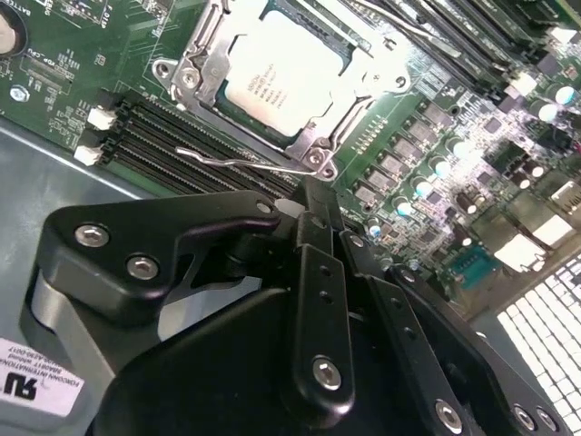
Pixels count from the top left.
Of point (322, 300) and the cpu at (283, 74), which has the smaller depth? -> Point (322, 300)
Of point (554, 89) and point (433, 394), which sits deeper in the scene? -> Point (554, 89)
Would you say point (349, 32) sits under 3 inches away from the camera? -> Nope
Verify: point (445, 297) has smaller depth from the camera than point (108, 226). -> Nope
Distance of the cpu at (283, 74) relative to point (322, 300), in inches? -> 4.5 inches
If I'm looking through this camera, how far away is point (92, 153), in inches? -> 6.6 inches
